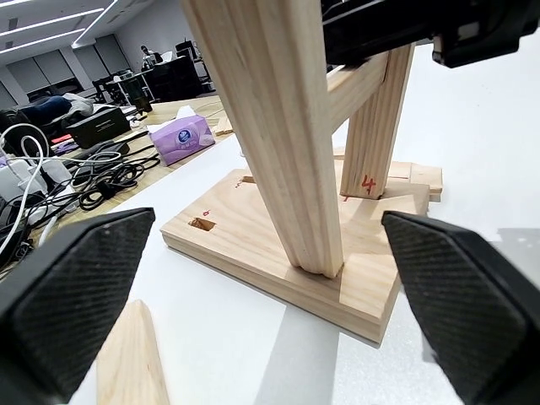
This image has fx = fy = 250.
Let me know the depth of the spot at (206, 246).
About 23 cm.
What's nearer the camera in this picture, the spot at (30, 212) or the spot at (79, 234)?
The spot at (79, 234).
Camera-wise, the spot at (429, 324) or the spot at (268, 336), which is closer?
The spot at (429, 324).
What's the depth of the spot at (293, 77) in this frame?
About 7 cm.
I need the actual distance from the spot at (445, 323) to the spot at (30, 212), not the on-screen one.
About 63 cm.
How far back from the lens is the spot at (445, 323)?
About 6 cm.
